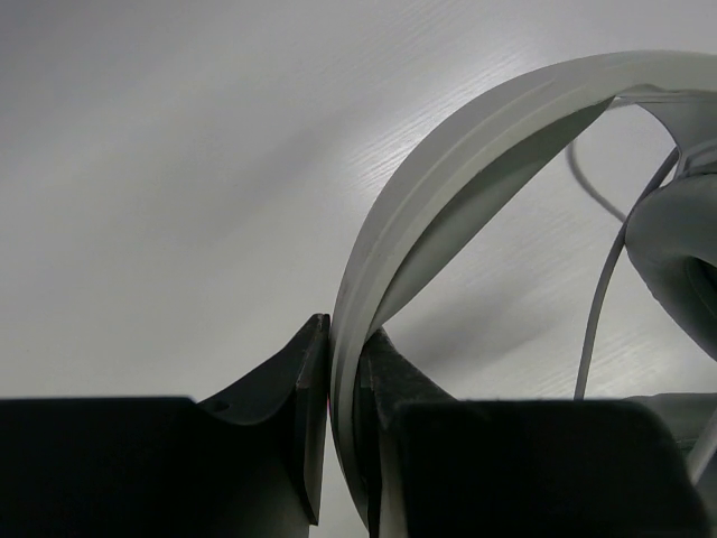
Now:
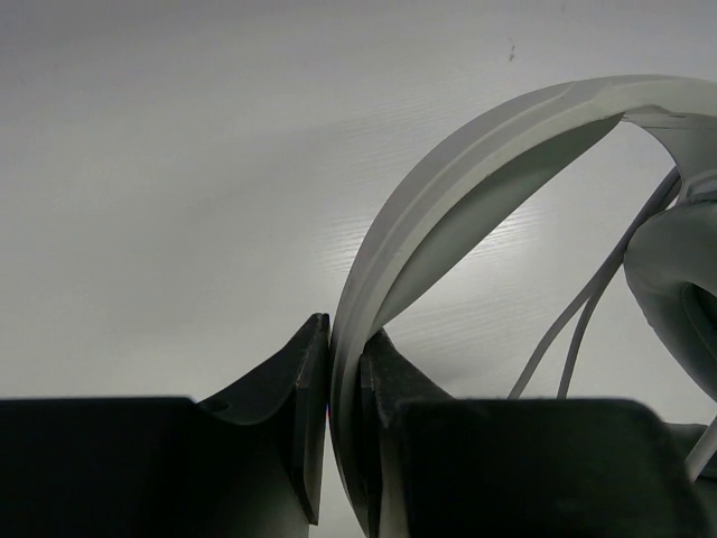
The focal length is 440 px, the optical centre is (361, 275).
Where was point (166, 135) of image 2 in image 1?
[106, 124]
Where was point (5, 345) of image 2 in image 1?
[52, 362]
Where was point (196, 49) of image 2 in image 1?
[100, 26]
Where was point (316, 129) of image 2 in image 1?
[242, 61]
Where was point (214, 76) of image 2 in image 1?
[127, 47]
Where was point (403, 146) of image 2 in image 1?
[334, 43]
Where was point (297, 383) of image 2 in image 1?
on the gripper
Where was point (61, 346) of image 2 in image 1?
[95, 348]
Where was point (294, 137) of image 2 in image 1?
[223, 78]
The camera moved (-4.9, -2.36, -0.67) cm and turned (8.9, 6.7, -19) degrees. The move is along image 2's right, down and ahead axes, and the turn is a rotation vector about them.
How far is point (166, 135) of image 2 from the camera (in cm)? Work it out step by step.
Match in image 1: (106, 124)
Lens distortion: small
Corrected for the turn = (106, 124) rotated by (-8.9, -6.7, 19) degrees = (105, 106)
Disparity in x = 105 - 166 = -61 px
Pixels from centre = 105 - 361 = -256 px
Depth = (focal length · move right - pixels from centre · move ahead) / disparity = (440 · (-4.9) - (-256) · (-0.67)) / (-61) = (-2156 - 171.52) / (-61) = -2327.52 / (-61) = 38.2 cm
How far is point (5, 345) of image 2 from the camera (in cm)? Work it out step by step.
Match in image 1: (52, 362)
Lens distortion: small
Corrected for the turn = (52, 362) rotated by (-8.9, -6.7, 19) degrees = (-67, 317)
Disparity in x = -67 - 5 = -72 px
Pixels from centre = -67 - 361 = -428 px
Depth = (focal length · move right - pixels from centre · move ahead) / disparity = (440 · (-4.9) - (-428) · (-0.67)) / (-72) = (-2156 - 286.76) / (-72) = -2442.76 / (-72) = 33.9 cm
